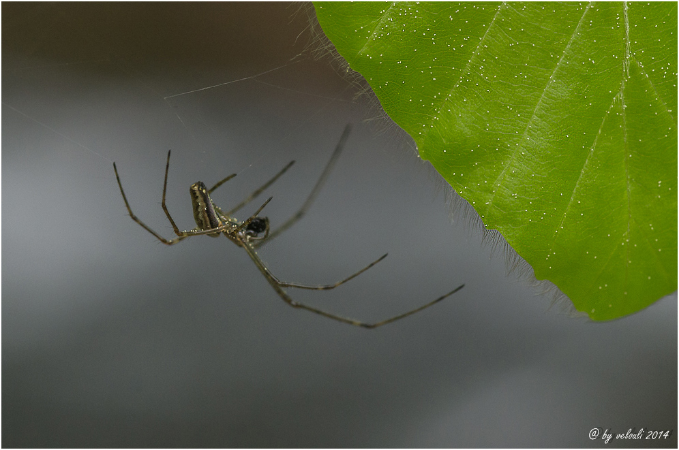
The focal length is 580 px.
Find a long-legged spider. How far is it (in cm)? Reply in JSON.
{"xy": [255, 229], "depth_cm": 3.9}
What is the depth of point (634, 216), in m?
0.024
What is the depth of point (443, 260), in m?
0.058
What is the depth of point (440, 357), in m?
0.055
